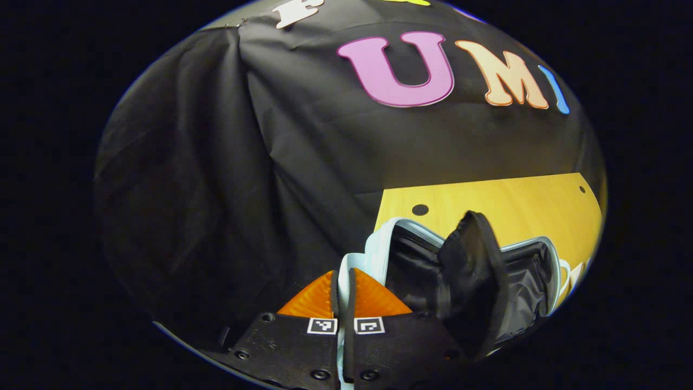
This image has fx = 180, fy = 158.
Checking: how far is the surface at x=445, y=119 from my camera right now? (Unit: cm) 40.5 cm
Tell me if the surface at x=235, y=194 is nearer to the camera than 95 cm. yes
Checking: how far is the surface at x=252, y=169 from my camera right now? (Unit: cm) 60.4 cm
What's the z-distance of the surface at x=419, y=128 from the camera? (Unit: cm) 45.6 cm
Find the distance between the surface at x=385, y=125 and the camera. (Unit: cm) 48.5 cm
